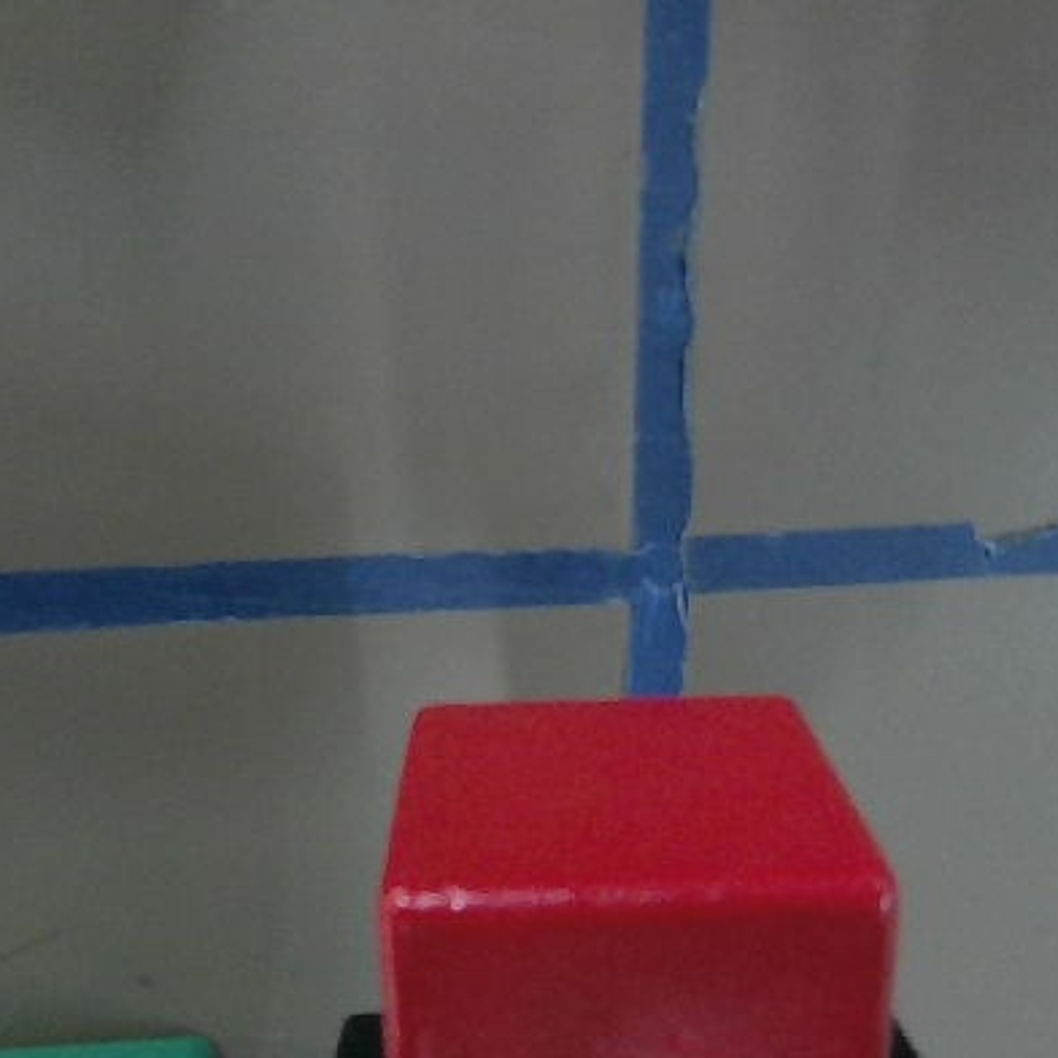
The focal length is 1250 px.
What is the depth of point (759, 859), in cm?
11.9
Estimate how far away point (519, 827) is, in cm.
12.6
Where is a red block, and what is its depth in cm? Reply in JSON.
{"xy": [638, 894], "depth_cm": 11.5}
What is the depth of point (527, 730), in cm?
14.6
